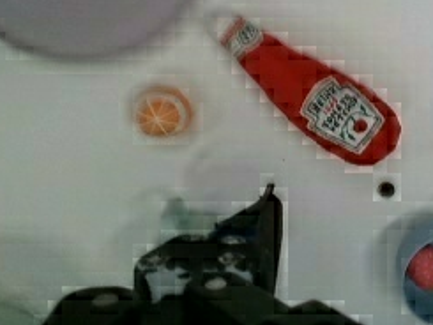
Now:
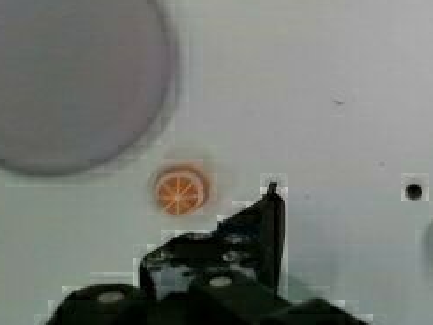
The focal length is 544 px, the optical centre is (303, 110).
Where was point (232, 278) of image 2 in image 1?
on the gripper
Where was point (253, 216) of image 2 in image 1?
on the gripper
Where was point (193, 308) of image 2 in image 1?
on the gripper
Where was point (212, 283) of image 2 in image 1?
on the gripper
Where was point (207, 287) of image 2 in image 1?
on the gripper
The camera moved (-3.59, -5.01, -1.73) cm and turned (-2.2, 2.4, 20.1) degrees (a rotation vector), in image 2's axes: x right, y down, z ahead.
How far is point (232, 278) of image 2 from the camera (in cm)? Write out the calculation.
Match in image 1: it moves with the camera, so can't triangulate
Depth by eye ≈ 10.1 cm
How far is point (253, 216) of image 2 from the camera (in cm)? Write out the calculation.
Match in image 1: it moves with the camera, so can't triangulate
Depth by eye ≈ 13.2 cm
